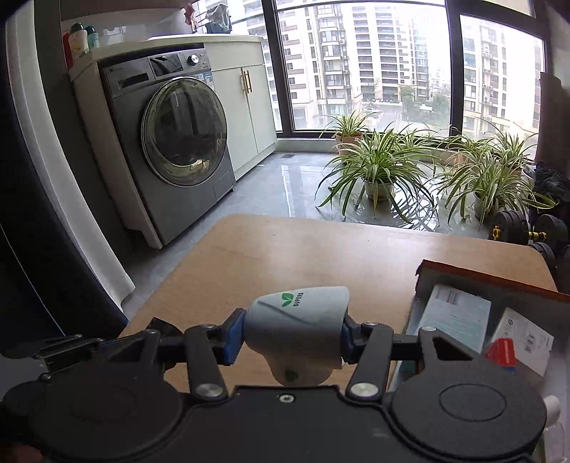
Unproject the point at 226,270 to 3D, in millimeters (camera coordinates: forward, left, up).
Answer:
(372, 85, -29)

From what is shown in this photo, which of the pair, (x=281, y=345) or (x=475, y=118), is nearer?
(x=281, y=345)

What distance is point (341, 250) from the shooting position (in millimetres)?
370

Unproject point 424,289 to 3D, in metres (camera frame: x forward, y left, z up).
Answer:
(0.276, -0.158, -0.045)

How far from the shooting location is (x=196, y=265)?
0.39m

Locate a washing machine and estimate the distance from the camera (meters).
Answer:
[175,142], 0.979 meters

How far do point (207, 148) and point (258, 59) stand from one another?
2.893ft

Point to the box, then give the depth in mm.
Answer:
[488,285], 226 mm

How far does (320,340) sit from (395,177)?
1.16 m

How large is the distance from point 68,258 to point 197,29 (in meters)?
1.93

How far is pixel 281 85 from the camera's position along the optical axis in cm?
165.3

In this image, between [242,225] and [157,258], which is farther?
[157,258]

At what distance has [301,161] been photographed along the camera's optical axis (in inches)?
67.55

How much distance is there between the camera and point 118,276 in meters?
0.83

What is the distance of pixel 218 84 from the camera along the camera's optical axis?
1175mm

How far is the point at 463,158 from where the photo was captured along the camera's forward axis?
1.06m

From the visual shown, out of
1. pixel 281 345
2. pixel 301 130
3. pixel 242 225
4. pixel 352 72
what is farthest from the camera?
pixel 301 130

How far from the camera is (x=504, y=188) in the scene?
81.4 cm

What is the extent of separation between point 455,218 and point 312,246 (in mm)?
943
